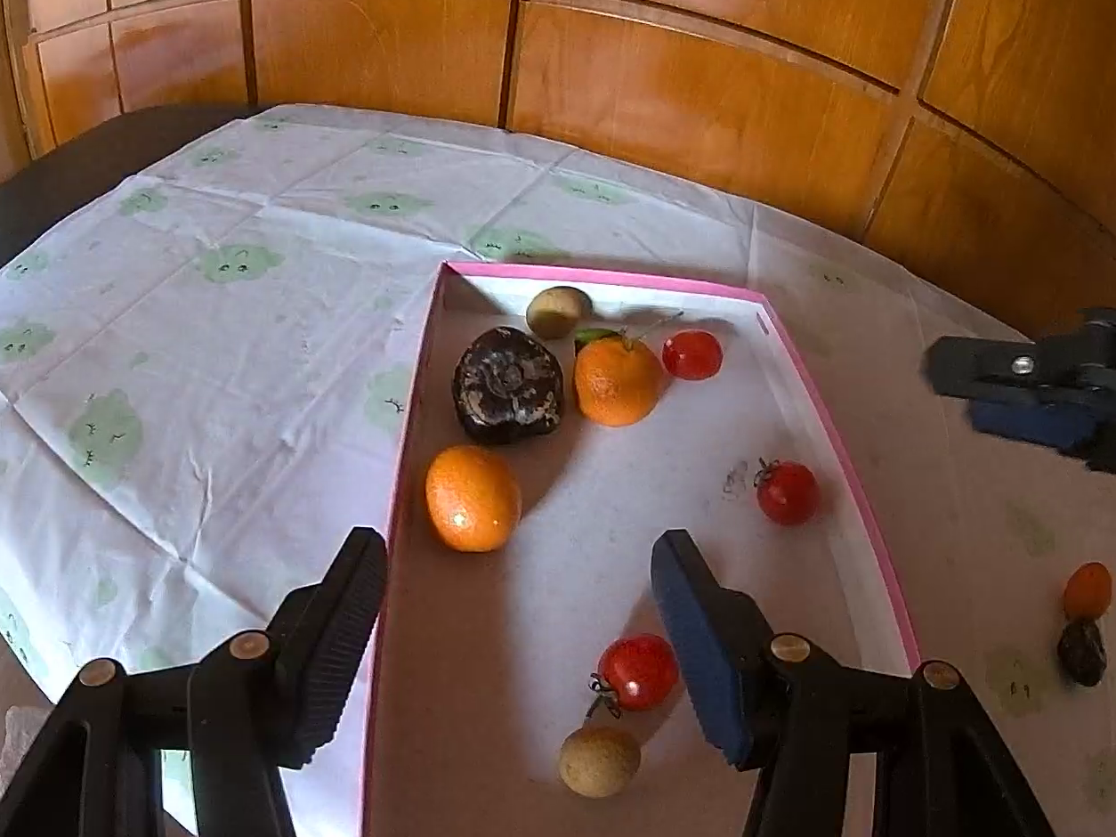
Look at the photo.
Q: To get the cherry tomato at (786, 485) out of the picture by the shortest sideways route, do I slide it right or left? Return JSON.
A: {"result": "right"}
Q: Does nudging the dark wrinkled fruit at (509, 388) on its left side, as the camera sees it, move it farther or closer, relative to the cherry tomato at (786, 485)? Return JSON.
A: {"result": "closer"}
